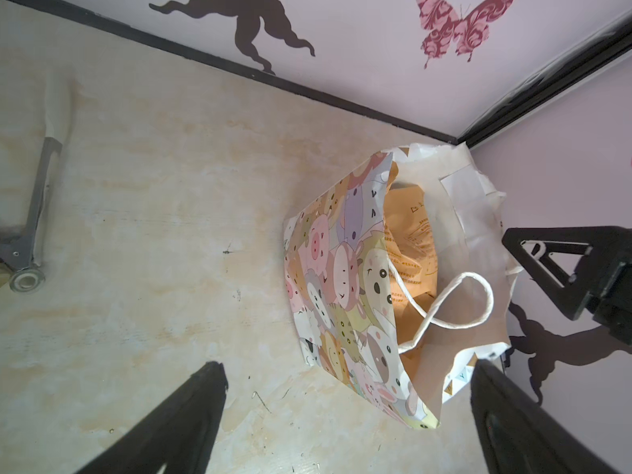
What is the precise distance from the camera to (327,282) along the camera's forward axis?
10.10 inches

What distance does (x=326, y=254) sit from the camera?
261mm

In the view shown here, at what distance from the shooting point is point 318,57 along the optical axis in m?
0.50

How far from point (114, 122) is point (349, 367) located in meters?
0.41

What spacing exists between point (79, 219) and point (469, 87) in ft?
2.42

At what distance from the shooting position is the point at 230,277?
390 millimetres

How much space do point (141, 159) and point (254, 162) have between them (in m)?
0.15

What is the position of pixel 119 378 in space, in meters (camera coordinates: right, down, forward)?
(-0.211, 0.144, 0.327)

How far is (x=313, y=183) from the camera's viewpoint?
1.577 ft

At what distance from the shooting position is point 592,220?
0.47m

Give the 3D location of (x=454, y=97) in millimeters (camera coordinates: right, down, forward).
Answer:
(336, -314, 600)

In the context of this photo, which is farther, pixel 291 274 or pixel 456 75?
pixel 456 75

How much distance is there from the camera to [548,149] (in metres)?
0.54

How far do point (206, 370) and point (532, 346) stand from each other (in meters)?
0.73

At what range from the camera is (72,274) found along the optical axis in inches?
13.09

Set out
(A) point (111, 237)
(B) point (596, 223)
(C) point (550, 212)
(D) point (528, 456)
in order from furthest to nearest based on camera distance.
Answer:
(C) point (550, 212)
(B) point (596, 223)
(A) point (111, 237)
(D) point (528, 456)

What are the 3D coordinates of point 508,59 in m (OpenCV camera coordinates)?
(0.404, -0.348, 0.502)

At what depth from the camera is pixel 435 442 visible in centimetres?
45.2

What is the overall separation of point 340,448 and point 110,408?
286 mm

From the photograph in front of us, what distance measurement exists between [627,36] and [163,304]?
0.86m

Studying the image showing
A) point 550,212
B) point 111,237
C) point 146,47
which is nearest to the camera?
point 111,237

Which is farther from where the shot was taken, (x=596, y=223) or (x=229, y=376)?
(x=596, y=223)
